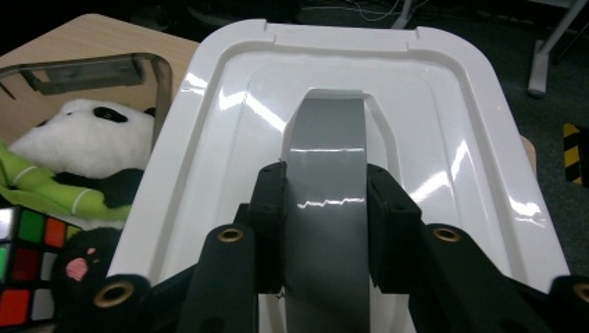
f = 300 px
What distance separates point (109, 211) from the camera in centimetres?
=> 19.8cm
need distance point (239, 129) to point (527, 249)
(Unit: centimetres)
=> 12.4cm
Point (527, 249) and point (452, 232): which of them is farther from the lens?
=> Point (527, 249)
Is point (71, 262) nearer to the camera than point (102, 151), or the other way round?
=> Point (71, 262)
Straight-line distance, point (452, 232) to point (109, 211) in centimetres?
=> 20.5cm
